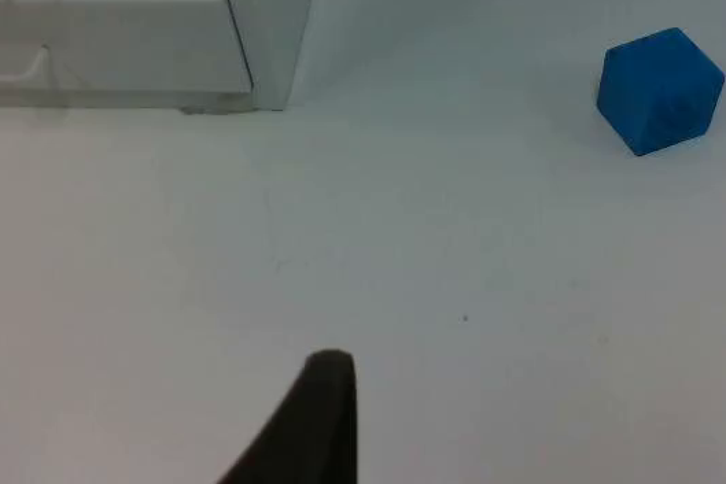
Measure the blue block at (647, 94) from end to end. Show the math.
True size ≈ 7.8 cm
Endpoints: (598, 111), (720, 70)
Apparent size = √((720 - 598)² + (111 - 70)²) = 129 px
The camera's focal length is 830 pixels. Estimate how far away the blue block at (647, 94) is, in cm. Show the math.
Depth = focal length × true size / apparent size = 830 × 7.8 / 129 = 50.2 cm
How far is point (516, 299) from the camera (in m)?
0.456
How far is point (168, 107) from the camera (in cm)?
57.5
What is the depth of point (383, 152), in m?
0.535
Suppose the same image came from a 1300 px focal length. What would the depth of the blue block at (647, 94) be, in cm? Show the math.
Depth = focal length × true size / apparent size = 1300 × 7.8 / 129 = 78.6 cm
